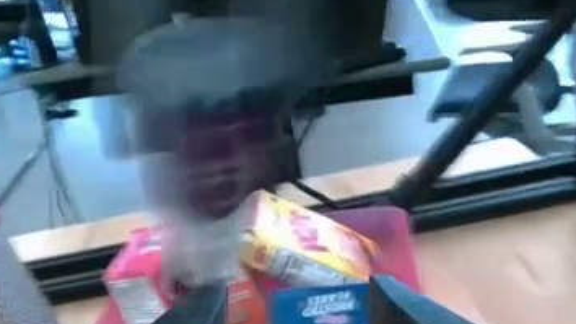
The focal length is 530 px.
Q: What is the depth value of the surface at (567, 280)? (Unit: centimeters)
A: 46.8 centimeters
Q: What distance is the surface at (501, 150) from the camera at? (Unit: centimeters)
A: 68.7 centimeters
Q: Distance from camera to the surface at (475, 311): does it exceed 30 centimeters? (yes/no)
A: Yes
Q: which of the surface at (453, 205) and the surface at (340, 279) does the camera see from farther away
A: The surface at (453, 205)
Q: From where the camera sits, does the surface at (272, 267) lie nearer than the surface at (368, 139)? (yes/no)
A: Yes
